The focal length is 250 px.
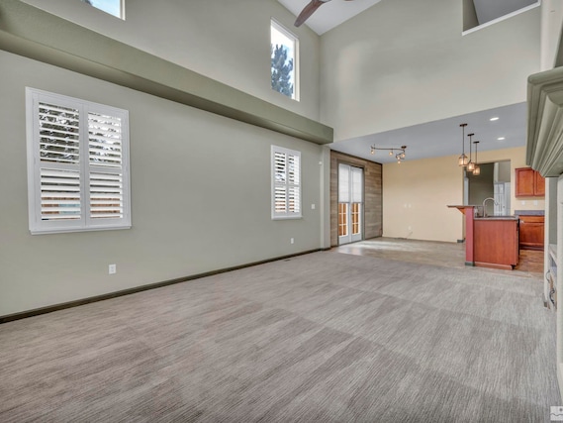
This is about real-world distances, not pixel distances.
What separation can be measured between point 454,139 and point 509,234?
2.63 meters

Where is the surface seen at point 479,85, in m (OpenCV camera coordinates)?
(3.47, -2.20, 4.17)

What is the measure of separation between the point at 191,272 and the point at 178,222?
2.86ft

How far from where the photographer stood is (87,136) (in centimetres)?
325

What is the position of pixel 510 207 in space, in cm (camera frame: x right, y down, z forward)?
(698, -12, 720)

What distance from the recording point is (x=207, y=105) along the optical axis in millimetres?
4212

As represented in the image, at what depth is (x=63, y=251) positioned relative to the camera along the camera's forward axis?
10.2 feet

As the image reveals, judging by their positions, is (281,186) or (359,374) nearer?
(359,374)

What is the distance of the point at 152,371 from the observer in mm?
1857

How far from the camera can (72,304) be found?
10.3ft

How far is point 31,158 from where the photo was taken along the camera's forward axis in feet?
9.55

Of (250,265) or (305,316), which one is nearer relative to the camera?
(305,316)

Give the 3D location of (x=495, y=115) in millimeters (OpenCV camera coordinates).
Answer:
(3900, -1746, 4320)

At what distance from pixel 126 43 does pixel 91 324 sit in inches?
139

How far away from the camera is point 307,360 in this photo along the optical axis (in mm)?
1905

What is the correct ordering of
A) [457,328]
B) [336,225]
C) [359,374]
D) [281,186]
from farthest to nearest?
[336,225] → [281,186] → [457,328] → [359,374]

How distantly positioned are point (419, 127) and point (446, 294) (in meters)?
3.47

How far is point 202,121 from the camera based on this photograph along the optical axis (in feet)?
14.3

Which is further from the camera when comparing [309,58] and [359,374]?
[309,58]

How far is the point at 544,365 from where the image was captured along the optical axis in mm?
1723

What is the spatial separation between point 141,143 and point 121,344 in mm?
2662

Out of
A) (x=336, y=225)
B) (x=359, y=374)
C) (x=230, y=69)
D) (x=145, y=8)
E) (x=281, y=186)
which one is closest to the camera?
(x=359, y=374)

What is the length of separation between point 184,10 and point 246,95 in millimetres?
1503
